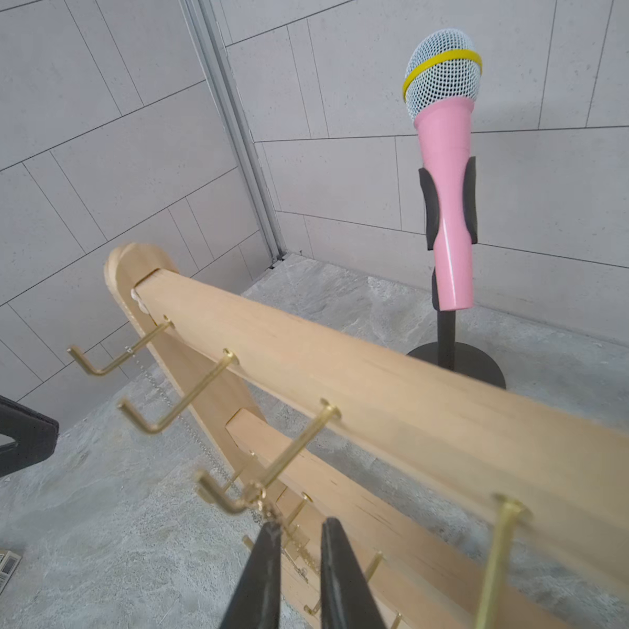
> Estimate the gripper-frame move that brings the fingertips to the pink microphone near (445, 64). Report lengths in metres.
0.093 metres right, 0.132 metres up, 0.216 metres forward
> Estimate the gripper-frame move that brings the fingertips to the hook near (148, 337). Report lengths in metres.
0.060 metres left, 0.024 metres up, 0.061 metres forward
